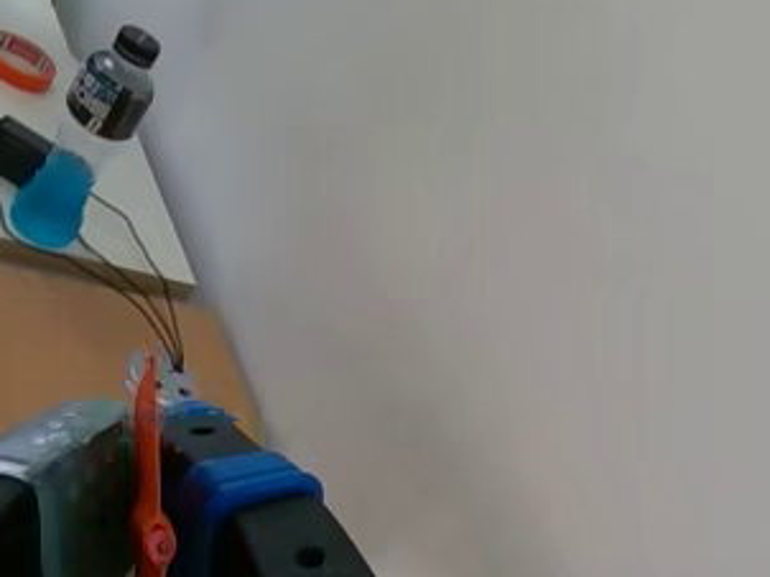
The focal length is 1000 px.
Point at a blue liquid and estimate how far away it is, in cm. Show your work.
Location: (47, 210)
Edge pixels: (38, 243), (68, 151)
Size in pixels = sqrt((68 - 38)^2 + (243 - 151)^2) = 97 px
Actual size ≈ 9.2 cm
Distance = focal length * actual size / size in pixels = 1000 * 9.2 / 97 = 94.8 cm
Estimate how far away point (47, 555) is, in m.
0.105
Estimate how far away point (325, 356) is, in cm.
91.4
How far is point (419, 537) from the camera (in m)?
0.807
